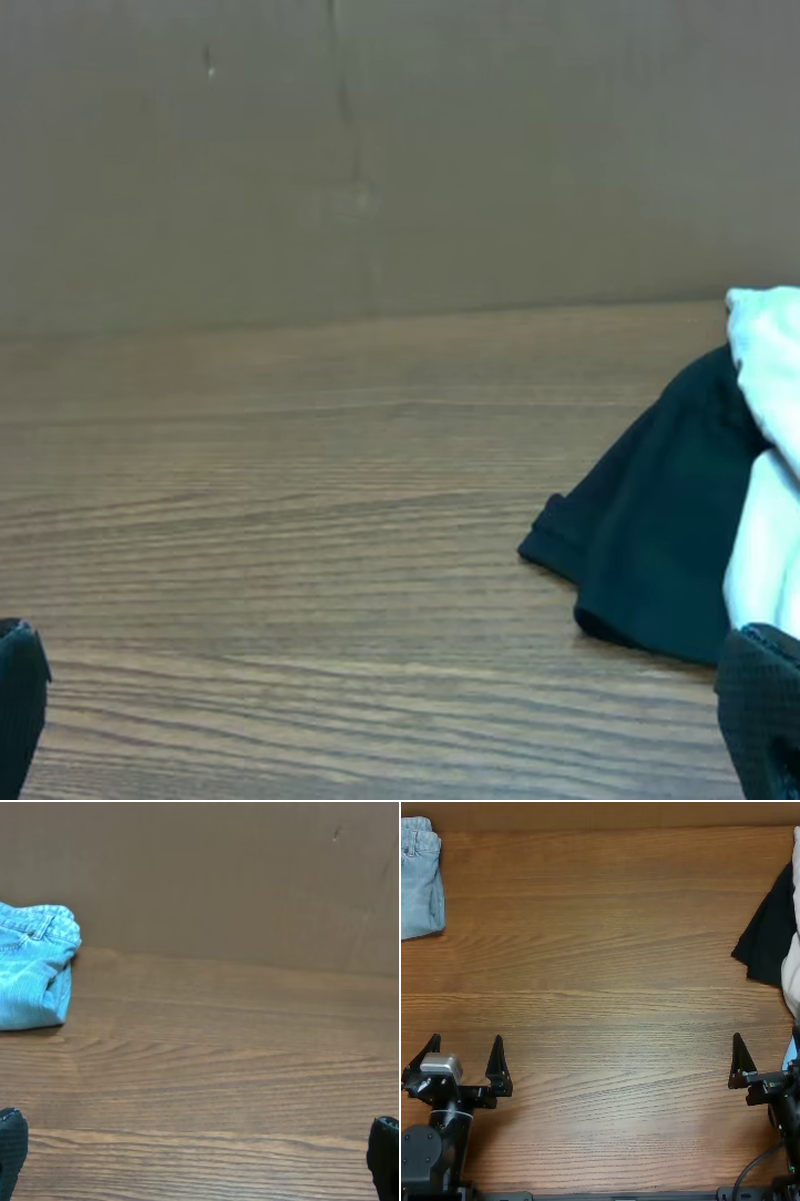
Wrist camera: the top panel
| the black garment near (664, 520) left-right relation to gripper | right |
